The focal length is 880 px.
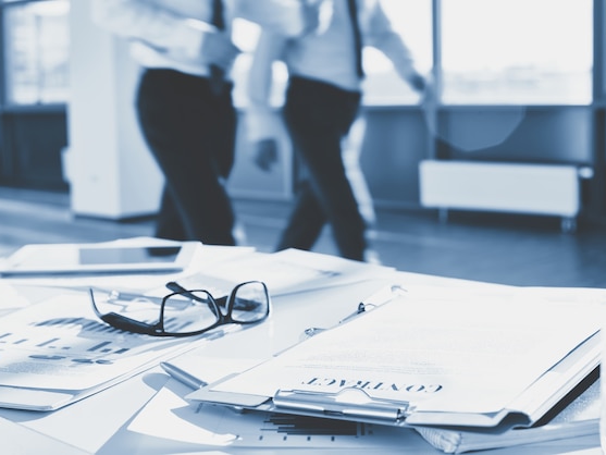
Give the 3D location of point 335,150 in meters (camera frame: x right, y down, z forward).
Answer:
(0.11, -0.25, 2.88)

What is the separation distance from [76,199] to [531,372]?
20.3ft

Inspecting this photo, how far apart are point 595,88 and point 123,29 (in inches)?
160

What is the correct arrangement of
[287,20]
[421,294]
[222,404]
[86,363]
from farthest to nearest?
[287,20]
[421,294]
[86,363]
[222,404]

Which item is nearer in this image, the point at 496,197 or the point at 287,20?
the point at 287,20

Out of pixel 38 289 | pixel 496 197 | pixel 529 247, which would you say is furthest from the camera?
pixel 496 197

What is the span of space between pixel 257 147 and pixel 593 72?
11.1ft

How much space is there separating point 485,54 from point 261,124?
11.9ft

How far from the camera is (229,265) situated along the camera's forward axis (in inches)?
53.3

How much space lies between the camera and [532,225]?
18.8 feet

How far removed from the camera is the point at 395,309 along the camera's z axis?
3.00 ft

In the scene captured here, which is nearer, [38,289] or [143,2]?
[38,289]

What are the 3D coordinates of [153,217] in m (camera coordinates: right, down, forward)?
(-1.10, -0.08, 6.48)

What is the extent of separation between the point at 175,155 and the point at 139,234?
3.37 metres

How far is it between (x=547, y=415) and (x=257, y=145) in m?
2.33

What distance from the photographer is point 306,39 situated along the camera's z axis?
2.81m

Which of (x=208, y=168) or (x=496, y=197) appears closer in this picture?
(x=208, y=168)

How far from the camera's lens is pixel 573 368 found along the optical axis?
0.69m

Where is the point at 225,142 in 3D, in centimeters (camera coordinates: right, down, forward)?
(-22, -24, 251)

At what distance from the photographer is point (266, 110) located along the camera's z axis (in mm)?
2879

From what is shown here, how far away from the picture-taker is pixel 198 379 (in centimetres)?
75

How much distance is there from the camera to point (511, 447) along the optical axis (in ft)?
2.03

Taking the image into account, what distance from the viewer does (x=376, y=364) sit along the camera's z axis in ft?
2.37
